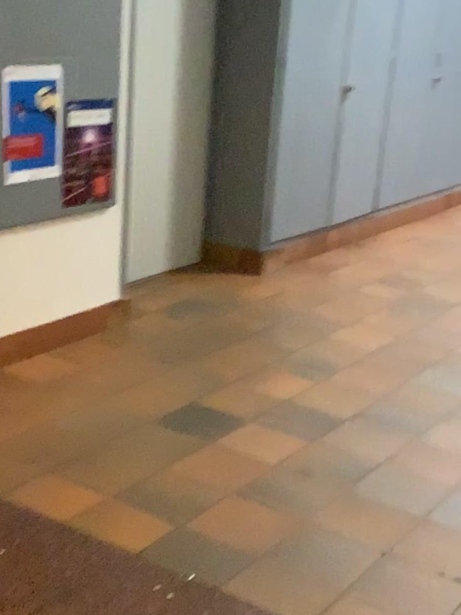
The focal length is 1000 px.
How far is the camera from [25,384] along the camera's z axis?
369 cm

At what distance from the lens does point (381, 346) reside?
436 centimetres

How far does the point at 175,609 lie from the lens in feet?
7.91

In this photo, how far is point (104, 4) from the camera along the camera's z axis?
394cm

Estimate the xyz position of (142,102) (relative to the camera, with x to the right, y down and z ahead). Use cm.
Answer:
(-43, -100, 486)

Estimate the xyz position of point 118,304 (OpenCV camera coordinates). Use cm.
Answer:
(-52, -1, 465)

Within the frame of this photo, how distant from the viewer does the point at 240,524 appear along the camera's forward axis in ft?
9.32

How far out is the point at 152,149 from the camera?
16.3 feet

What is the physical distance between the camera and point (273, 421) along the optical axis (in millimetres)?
3556

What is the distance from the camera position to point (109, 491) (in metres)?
2.97

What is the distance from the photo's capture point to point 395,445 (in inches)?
135

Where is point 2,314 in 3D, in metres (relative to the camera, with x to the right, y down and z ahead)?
(-0.89, 0.02, 3.88)
